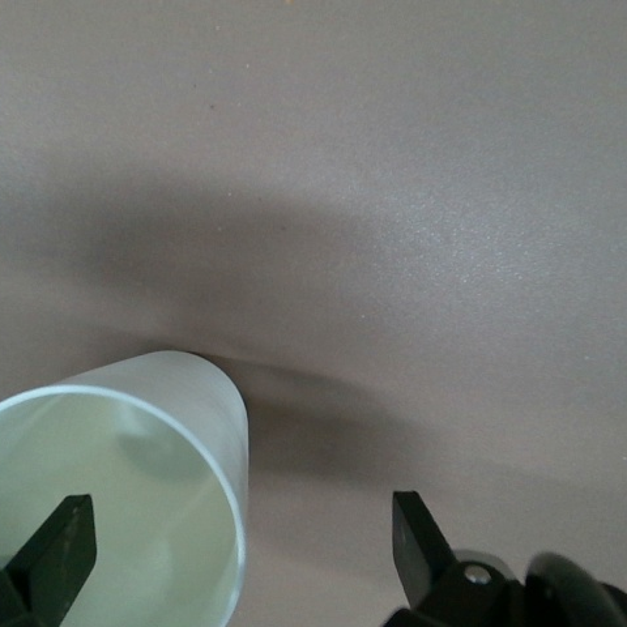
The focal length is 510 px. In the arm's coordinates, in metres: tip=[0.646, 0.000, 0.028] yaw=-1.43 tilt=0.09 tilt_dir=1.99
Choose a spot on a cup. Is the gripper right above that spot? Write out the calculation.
Cup: pixel (144, 434)
Where the gripper would land: (242, 499)
Offset right in the picture ≈ -0.042 m
Offset up in the picture ≈ 0.010 m
Picture right, in the arm's axes = (cos(yaw), sin(yaw)) = (cos(-1.43), sin(-1.43)) = (0.140, -0.990)
Picture up, in the arm's axes = (-sin(yaw), cos(yaw)) = (0.990, 0.140)
Move = offset right · picture right + offset up · picture up = -0.042 · (0.140, -0.990) + 0.010 · (0.990, 0.140) = (0.004, 0.043) m
Goal = tip + move = (0.646, 0.000) + (0.004, 0.043) = (0.650, 0.043) m
Distance to move = √(0.004² + 0.043²) = 0.043 m
Lined up (within 0.02 m)? 0.043 ≥ 0.02, so no
